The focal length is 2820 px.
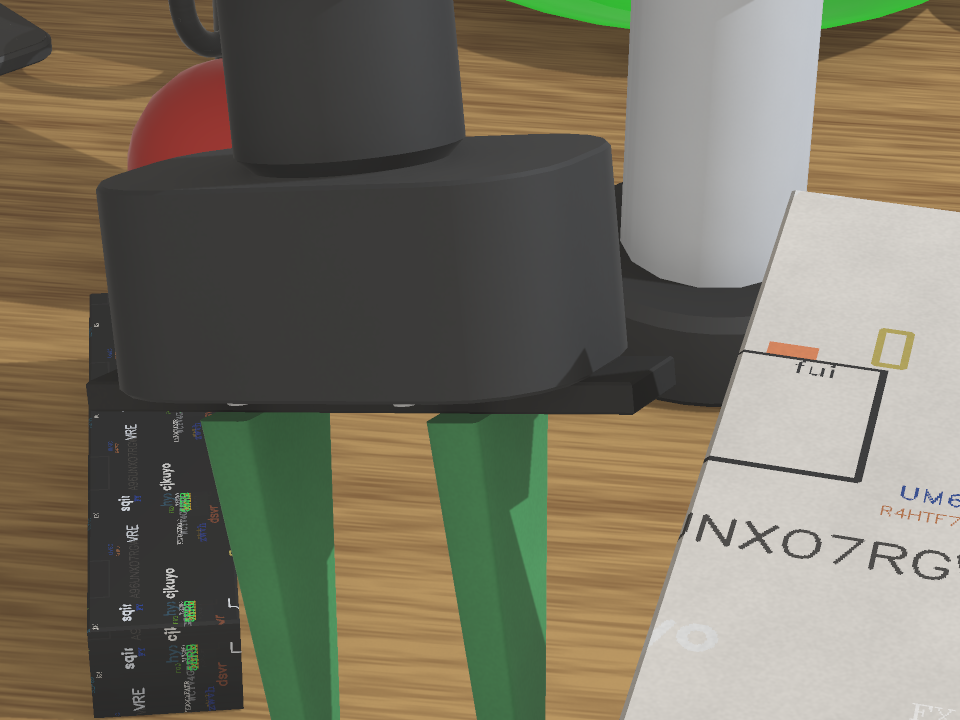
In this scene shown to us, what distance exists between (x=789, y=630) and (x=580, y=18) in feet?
2.431

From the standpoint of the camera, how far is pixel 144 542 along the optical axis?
0.810m

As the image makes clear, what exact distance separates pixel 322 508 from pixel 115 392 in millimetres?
47

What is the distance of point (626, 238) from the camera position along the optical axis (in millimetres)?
941

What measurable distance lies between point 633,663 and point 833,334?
14.80 inches

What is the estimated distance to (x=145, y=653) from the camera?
783 millimetres

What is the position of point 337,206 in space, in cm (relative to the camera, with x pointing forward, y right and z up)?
(49.6, -2.5, 2.7)

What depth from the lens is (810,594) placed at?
0.397 metres

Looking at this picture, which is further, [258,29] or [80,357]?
[80,357]

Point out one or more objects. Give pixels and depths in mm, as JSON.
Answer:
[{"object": "box", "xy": [156, 560], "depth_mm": 803}]

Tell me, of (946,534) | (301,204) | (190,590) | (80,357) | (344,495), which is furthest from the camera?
(80,357)

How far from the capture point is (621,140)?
3.542 ft

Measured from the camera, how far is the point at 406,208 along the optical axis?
1.611 ft

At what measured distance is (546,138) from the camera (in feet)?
1.748

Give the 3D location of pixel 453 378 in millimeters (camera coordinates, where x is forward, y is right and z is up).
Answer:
(495, -5, -3)

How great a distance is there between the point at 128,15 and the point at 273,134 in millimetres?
673

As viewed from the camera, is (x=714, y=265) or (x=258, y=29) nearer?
(x=258, y=29)

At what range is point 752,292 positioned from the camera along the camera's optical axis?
923 millimetres
